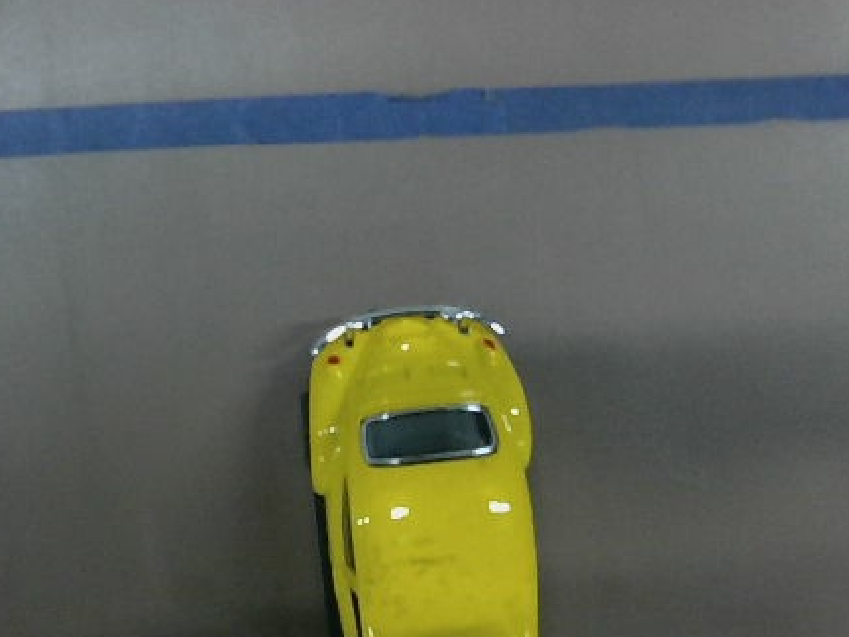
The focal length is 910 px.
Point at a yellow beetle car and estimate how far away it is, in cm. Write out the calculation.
Location: (417, 411)
Endpoints: (324, 564), (534, 544)
Apparent size = sqrt((534 - 324)**2 + (564 - 544)**2) = 211 px
True size ~ 4.0 cm
Distance from the camera = focal length * true size / apparent size = 910 * 4.0 / 211 = 17.3 cm
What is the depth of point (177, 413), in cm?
20.4
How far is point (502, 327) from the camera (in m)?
0.201
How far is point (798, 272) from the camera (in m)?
0.200
